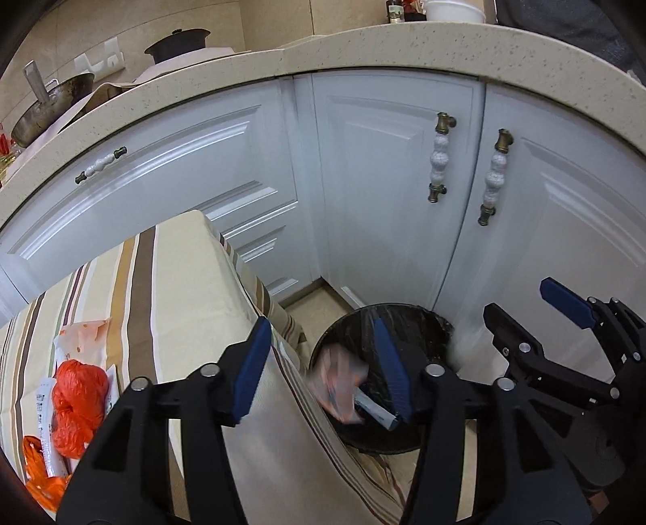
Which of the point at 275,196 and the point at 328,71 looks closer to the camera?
the point at 328,71

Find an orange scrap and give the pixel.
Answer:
(38,485)

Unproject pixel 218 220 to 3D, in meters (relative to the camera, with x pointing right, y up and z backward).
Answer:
(-0.239, 0.092, -0.523)

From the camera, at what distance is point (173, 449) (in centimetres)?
10.1

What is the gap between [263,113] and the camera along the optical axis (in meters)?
0.444

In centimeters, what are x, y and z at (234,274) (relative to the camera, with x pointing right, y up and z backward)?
(-9.3, -1.4, -24.8)

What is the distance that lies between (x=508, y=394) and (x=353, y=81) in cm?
42.6

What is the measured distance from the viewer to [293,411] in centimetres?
13.8

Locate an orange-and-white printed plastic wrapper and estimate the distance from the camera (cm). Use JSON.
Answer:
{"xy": [337, 384], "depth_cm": 41.7}

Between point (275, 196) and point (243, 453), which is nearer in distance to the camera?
point (243, 453)

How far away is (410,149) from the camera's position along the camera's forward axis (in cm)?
31.2

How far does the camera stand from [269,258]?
678 millimetres

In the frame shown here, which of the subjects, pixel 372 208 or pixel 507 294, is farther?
pixel 372 208

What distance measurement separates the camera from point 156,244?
10.57 inches

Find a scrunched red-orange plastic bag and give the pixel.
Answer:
[79, 404]

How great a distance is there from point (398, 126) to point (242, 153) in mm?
325

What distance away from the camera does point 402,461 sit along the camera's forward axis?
467mm

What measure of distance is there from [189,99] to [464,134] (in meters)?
0.448

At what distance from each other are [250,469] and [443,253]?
0.367 m

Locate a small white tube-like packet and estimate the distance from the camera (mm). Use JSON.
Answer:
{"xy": [378, 412], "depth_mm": 363}

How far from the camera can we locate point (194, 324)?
0.579ft
